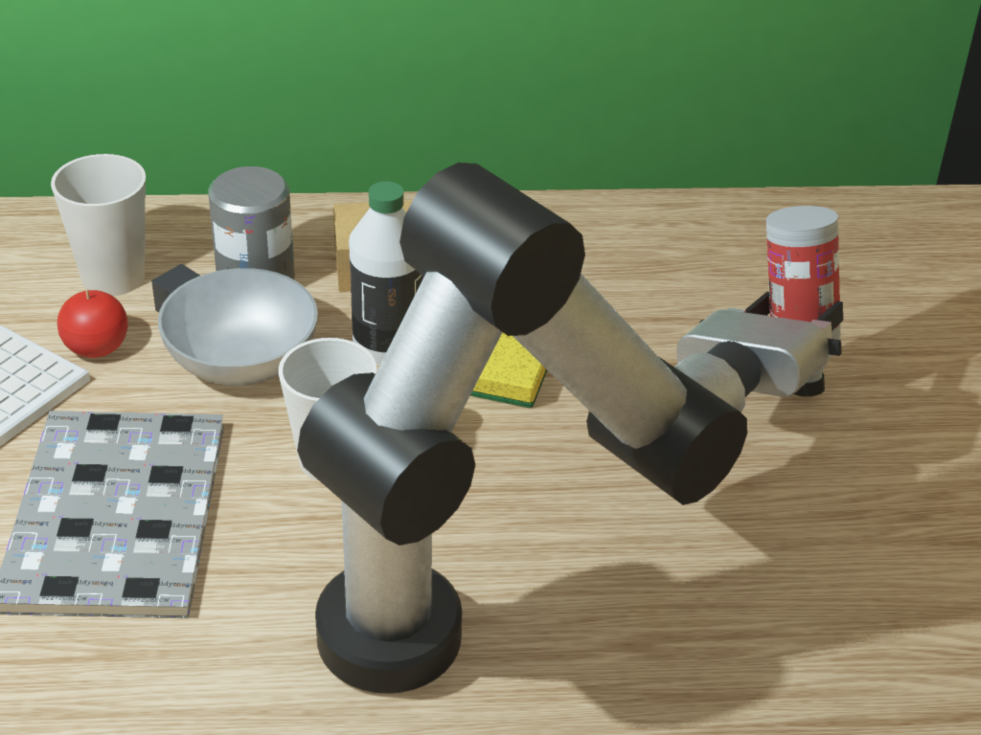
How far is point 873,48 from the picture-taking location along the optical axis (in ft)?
6.051

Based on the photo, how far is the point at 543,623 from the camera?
125.0cm

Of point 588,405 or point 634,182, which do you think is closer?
point 588,405

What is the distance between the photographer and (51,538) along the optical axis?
50.57 inches

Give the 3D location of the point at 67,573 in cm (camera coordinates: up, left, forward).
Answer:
(-15.9, 32.6, 125.7)

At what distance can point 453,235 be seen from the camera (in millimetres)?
1041

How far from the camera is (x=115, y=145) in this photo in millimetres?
1863

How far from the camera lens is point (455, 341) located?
1.058 m

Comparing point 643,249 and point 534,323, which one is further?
point 643,249

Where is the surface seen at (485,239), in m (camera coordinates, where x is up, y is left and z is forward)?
(0.080, 0.003, 1.027)

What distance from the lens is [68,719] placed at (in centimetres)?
116.9

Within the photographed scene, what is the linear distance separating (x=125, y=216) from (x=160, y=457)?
25.3 centimetres

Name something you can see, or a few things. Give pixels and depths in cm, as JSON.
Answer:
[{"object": "book", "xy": [112, 516], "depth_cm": 130.5}, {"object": "bottle", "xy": [380, 272], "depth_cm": 140.9}]

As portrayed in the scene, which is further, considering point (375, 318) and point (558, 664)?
point (375, 318)

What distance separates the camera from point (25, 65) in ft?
5.869

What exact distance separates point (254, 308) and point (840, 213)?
0.614 meters

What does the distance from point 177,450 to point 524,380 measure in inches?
11.95

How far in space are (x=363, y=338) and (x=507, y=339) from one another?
0.424 feet
